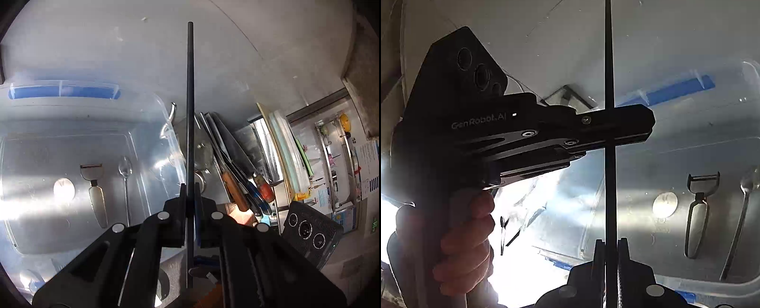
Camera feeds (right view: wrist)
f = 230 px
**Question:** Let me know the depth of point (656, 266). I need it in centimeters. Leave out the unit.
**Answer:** 33.9

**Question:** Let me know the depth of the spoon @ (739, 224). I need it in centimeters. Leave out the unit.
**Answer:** 26.1

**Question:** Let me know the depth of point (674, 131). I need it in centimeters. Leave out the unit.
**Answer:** 44.6

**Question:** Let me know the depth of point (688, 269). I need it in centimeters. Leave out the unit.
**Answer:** 29.1

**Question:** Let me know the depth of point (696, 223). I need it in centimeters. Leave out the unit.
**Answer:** 32.2

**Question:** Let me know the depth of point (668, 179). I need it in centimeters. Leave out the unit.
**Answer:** 41.4

